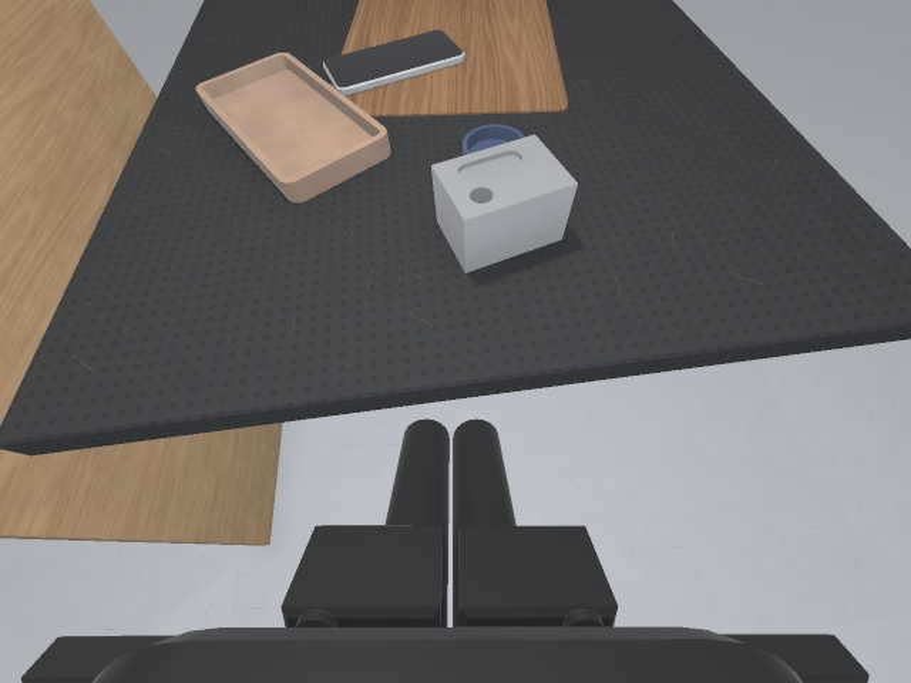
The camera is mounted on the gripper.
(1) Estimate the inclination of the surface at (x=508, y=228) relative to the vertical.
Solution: about 0°
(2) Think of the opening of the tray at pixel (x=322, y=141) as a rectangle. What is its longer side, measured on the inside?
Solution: about 0.196 m
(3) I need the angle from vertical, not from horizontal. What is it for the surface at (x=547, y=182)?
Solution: about 89°
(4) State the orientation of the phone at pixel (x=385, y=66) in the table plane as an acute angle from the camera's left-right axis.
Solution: about 25°
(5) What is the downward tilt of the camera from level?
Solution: about 61°
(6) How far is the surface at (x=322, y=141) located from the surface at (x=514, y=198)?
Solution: about 0.222 m
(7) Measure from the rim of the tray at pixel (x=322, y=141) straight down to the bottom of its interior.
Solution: about 0.014 m
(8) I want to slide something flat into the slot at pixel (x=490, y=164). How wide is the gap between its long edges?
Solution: about 0.017 m
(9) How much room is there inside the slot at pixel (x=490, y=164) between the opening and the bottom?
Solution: about 0.003 m
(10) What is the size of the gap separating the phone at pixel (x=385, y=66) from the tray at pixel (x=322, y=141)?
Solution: about 0.011 m
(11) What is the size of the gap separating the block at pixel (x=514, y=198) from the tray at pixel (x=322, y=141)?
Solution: about 0.096 m
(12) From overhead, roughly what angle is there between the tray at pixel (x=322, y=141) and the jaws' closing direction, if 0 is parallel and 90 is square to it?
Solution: about 50°
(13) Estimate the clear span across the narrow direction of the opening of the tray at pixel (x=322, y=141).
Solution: about 0.094 m
